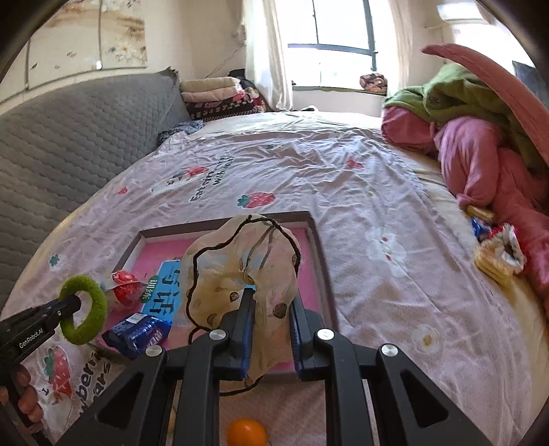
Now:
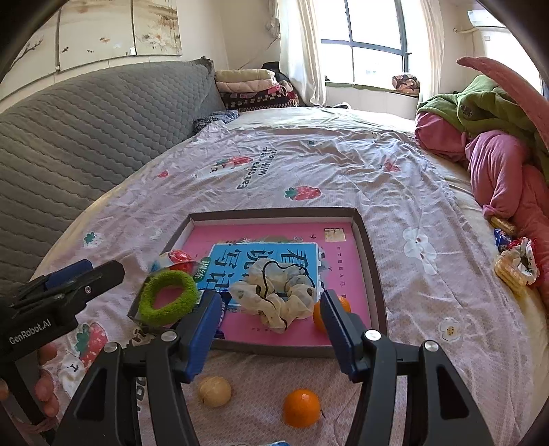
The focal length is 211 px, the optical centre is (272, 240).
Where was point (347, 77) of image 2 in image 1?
[314, 80]
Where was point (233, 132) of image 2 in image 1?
[194, 143]
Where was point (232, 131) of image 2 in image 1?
[194, 141]
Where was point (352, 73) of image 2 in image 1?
[319, 76]
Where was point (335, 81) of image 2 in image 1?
[302, 85]
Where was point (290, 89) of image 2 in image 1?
[256, 96]
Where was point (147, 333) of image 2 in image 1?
[102, 356]
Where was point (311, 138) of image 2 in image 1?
[270, 142]
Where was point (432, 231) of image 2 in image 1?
[399, 228]
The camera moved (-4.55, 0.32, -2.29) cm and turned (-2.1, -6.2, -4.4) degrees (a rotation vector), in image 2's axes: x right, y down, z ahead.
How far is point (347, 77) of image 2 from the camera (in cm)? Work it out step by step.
In image 1: (314, 80)
Lens distortion: too large to triangulate
Depth by eye ≈ 231.8 cm
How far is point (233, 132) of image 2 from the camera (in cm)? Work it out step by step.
In image 1: (194, 143)
Lens distortion: too large to triangulate
Depth by eye ≈ 86.6 cm
